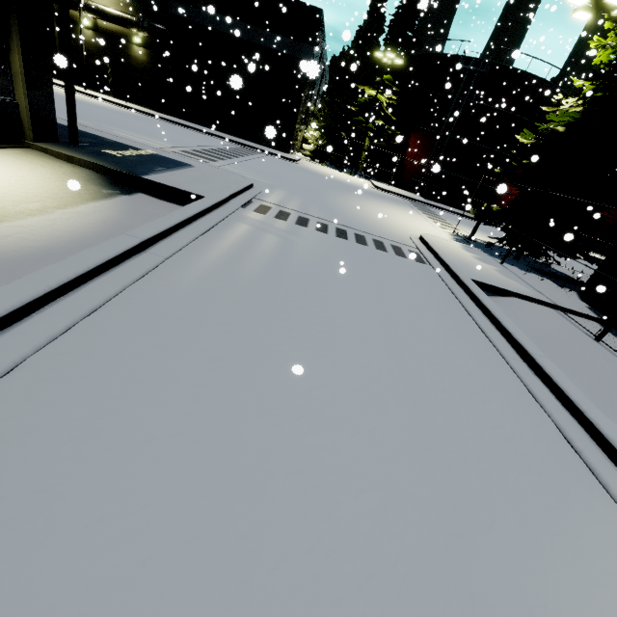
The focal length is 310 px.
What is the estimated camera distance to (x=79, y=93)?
25625 millimetres

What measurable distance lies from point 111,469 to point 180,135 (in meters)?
24.0

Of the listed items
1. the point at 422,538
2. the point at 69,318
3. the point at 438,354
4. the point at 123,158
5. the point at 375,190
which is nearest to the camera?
the point at 422,538

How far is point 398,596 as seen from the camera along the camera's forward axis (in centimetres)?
221

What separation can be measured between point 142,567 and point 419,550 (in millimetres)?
2056

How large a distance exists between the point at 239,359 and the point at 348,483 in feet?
6.08

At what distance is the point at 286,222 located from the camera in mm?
9875

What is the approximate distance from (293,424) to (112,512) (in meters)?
1.62

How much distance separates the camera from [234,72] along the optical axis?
90.2ft

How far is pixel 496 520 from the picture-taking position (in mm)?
2939

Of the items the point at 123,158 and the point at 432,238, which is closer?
the point at 123,158

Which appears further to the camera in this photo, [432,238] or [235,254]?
[432,238]

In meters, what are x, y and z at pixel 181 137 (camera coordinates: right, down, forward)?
(-8.41, -11.35, 20.47)

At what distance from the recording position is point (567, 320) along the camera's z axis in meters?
8.95

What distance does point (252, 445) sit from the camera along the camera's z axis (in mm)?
2869

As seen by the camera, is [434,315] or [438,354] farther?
[434,315]

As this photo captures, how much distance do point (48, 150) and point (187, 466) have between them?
10.2m

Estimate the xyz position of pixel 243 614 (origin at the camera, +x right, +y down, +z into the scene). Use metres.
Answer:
(-0.40, 1.88, 1.90)

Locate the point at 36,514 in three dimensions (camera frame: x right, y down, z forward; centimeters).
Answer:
(-179, 135, 203)

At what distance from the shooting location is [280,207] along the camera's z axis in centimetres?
1138

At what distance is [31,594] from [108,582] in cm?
38

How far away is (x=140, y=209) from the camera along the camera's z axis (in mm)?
7789

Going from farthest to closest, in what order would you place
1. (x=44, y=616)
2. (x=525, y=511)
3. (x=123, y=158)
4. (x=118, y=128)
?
(x=118, y=128) → (x=123, y=158) → (x=525, y=511) → (x=44, y=616)
